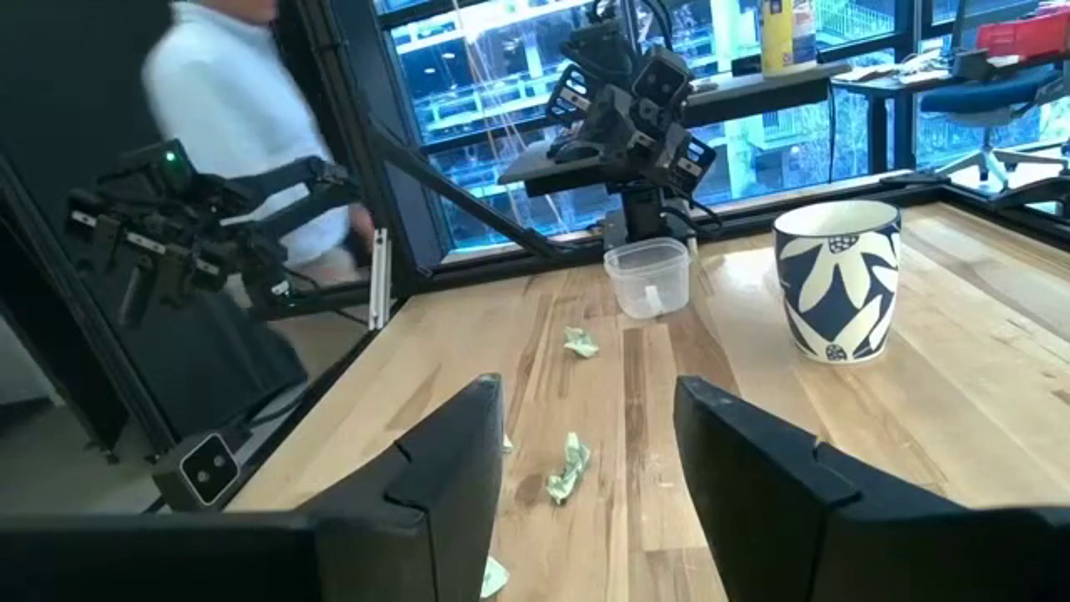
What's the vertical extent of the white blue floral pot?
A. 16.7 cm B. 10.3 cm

B. 10.3 cm

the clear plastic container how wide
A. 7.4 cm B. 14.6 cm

A. 7.4 cm

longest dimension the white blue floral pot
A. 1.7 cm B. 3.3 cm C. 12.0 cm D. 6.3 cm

C. 12.0 cm

